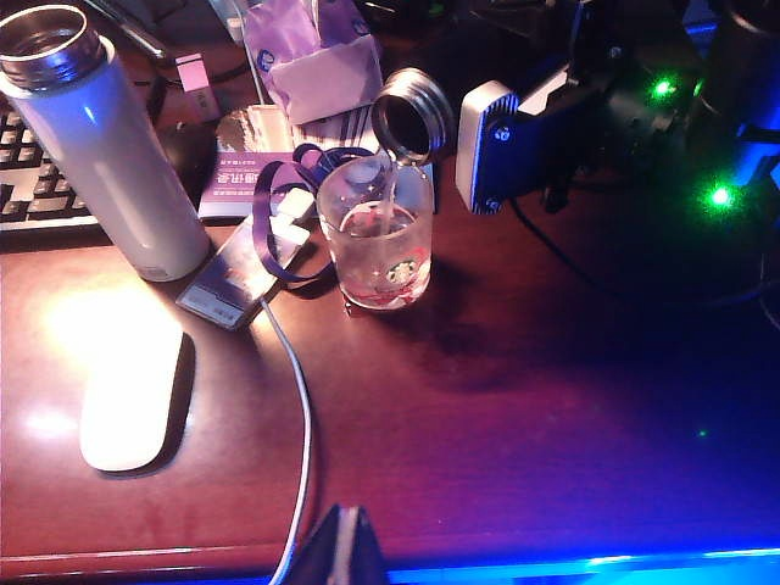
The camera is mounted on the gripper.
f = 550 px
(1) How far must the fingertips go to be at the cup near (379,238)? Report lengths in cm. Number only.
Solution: 26.5
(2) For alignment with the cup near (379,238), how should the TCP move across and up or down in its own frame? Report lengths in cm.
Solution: left: 0.6, down: 5.9
